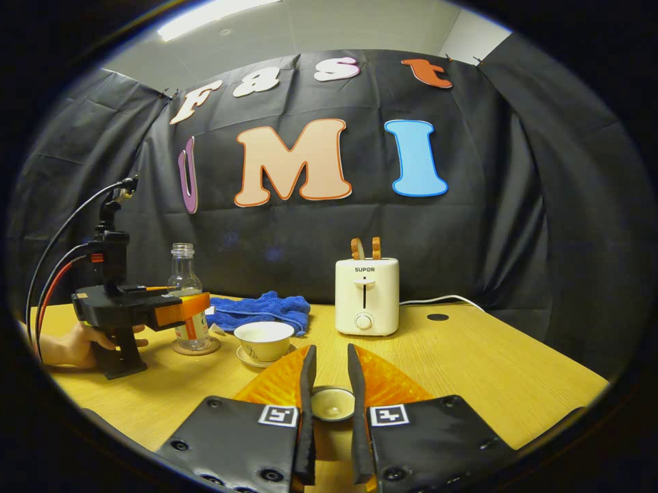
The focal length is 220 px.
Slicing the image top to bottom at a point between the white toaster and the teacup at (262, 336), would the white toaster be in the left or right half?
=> Right.
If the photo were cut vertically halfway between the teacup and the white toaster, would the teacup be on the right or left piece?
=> Left.
